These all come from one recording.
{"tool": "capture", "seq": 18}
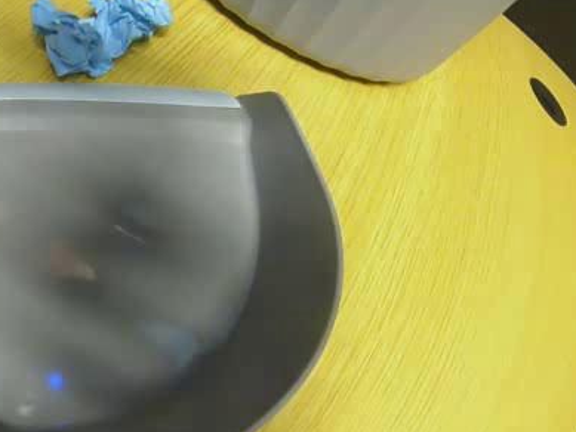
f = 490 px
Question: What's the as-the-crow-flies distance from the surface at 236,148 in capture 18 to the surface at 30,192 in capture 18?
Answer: 8.3 cm

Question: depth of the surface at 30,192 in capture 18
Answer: 14.5 cm

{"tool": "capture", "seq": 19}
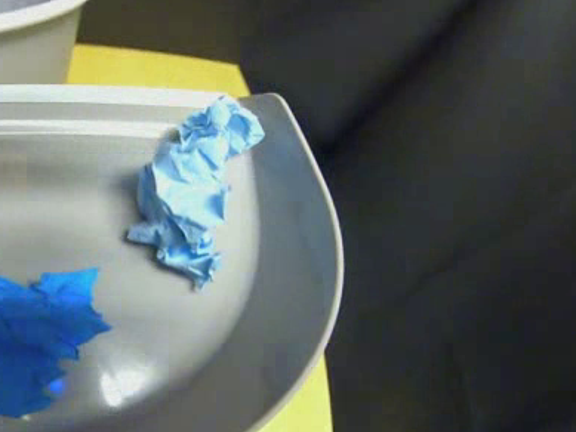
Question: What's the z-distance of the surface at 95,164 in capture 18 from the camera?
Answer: 16.0 cm

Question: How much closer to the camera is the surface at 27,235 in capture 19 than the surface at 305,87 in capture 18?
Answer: 11.5 cm

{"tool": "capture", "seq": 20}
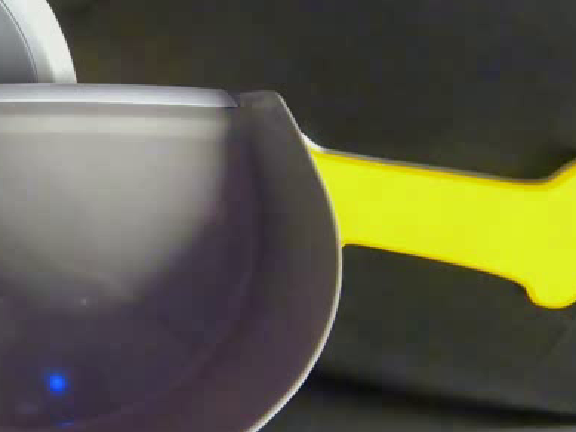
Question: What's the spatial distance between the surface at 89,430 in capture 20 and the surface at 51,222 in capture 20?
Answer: 8.2 cm

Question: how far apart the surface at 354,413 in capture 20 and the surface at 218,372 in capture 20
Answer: 61.2 cm

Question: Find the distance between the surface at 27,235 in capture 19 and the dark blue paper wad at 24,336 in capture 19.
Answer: 4.1 cm

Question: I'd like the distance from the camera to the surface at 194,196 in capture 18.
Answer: 17.4 cm

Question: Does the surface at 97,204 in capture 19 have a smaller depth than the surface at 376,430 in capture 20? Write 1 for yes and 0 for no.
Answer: 1

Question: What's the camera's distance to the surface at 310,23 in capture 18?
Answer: 23.8 cm

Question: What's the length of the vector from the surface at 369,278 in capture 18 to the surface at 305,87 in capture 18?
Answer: 11.6 cm

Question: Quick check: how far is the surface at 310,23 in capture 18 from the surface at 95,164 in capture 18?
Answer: 15.1 cm

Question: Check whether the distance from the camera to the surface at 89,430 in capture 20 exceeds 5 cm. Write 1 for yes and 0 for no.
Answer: 1

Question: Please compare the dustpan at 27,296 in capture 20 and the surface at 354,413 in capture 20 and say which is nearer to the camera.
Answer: the dustpan at 27,296 in capture 20

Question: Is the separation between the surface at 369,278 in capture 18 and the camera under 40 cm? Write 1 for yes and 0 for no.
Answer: 1

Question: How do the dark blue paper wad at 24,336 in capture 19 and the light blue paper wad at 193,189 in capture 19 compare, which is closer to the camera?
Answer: the dark blue paper wad

